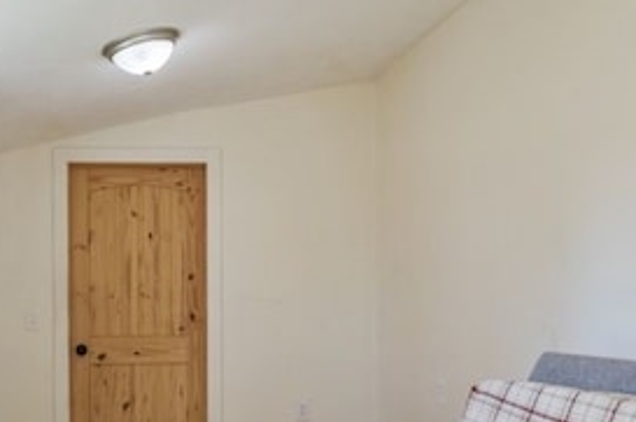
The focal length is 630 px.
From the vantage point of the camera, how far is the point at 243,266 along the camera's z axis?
3.98 metres

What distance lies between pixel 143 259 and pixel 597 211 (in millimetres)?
2519

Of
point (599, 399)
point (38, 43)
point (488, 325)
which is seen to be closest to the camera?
point (599, 399)

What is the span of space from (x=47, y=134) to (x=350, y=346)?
89.3 inches

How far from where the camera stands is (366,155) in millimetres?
4251

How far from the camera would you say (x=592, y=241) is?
2375mm

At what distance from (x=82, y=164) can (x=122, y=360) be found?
4.18 feet

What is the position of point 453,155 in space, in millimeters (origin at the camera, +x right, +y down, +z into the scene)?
(585, -235, 3332)

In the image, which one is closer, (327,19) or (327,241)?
(327,19)

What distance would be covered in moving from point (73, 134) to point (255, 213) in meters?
1.23

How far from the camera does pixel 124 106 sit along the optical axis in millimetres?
3438

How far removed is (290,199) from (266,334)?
86cm

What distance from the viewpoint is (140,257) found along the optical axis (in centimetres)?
391

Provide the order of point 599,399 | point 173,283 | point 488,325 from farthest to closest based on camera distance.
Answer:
point 173,283 → point 488,325 → point 599,399

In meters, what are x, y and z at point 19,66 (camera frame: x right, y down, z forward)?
(-1.19, -0.59, 2.43)

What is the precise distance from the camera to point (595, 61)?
2413 millimetres

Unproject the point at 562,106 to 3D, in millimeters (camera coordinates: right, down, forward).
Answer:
(792, -332, 2568)

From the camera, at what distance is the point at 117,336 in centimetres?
382

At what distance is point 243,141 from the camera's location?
408cm

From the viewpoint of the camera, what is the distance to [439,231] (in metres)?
3.43

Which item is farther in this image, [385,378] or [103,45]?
[385,378]

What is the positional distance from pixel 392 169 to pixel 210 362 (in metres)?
1.58

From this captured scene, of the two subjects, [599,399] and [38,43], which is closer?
[599,399]
